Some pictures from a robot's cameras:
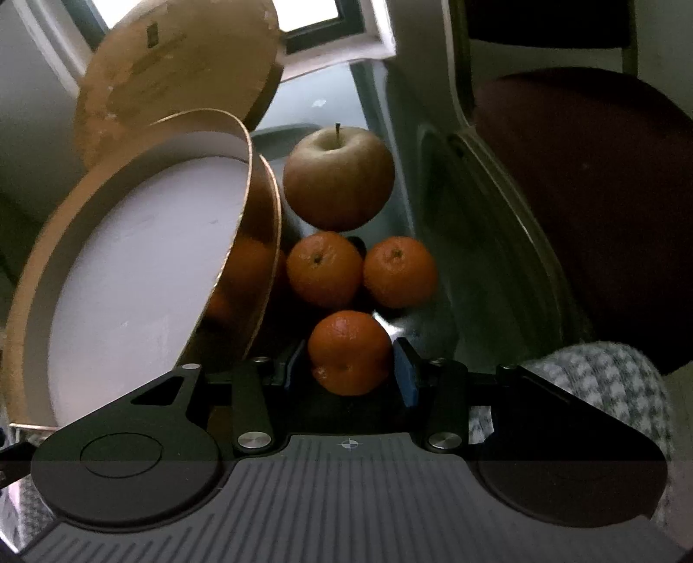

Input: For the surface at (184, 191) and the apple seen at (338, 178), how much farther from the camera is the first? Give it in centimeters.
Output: 10.5cm
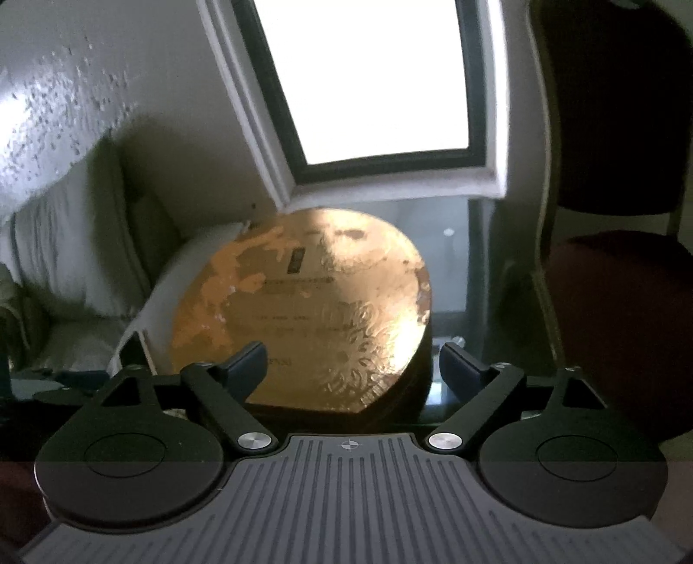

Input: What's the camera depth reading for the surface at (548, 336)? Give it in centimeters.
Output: 39.0cm
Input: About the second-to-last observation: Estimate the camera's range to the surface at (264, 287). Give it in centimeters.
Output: 16.5cm
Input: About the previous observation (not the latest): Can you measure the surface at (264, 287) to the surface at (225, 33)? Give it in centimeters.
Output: 34.7cm
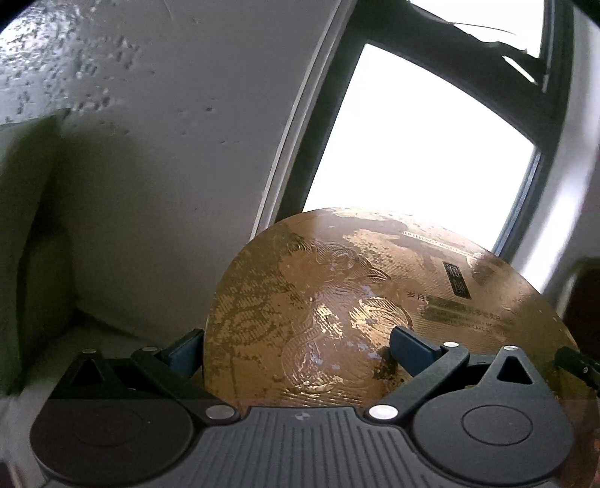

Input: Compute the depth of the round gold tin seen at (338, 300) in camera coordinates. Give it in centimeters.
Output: 14.9cm
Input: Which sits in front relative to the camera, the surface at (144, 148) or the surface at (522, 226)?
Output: the surface at (144, 148)
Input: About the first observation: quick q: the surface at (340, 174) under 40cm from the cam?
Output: yes
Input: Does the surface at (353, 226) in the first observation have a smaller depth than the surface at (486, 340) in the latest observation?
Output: no
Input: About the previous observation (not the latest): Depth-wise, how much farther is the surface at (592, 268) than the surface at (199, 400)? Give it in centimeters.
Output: 33.1cm
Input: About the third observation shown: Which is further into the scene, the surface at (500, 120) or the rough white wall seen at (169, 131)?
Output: the surface at (500, 120)
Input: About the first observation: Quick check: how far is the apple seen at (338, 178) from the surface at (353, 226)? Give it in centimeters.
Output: 3.6cm
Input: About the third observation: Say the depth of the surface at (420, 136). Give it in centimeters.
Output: 42.7cm
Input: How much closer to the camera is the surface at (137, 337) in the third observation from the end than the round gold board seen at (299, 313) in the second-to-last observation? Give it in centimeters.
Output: 17.8cm
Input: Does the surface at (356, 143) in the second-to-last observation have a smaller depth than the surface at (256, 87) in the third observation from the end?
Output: no
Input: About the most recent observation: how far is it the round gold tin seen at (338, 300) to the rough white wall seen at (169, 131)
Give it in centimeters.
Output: 31.5cm
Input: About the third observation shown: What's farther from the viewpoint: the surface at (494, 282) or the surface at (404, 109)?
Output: the surface at (404, 109)
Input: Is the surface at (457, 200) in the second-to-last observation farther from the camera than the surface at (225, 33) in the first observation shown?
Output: yes
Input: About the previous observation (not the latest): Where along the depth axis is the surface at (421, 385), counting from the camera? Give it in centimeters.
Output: 36.2cm
